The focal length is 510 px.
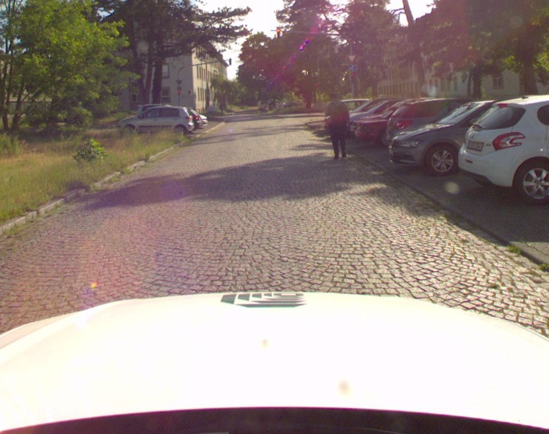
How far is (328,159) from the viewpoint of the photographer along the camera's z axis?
13087 mm

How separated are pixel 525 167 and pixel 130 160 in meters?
9.46

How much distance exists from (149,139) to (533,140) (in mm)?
16188

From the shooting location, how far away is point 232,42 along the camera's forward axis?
41303 millimetres

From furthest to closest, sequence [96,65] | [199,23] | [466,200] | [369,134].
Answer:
[199,23], [96,65], [369,134], [466,200]

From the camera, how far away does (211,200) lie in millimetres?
7895

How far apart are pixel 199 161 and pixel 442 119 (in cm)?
633

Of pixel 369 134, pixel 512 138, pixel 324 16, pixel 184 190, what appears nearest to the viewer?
pixel 512 138

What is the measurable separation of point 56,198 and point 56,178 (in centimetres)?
126

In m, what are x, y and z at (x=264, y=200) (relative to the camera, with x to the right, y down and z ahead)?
(-0.16, -0.27, 7.84)

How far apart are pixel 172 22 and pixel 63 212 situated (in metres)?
39.2

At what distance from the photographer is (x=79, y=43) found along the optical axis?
71.5 feet

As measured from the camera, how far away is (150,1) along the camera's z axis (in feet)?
124

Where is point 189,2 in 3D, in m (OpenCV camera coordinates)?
(-8.19, -20.07, 45.43)

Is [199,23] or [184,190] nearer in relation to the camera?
[184,190]

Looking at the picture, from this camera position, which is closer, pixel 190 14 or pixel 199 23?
pixel 190 14

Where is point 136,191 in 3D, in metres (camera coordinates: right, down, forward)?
(-2.51, -0.46, 9.22)

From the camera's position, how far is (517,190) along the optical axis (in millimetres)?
7227

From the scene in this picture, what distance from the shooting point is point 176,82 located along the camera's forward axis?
233 ft

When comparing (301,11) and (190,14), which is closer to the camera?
(190,14)

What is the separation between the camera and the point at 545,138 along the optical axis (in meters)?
7.09

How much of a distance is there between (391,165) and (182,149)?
29.9ft

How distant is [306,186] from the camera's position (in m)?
9.04
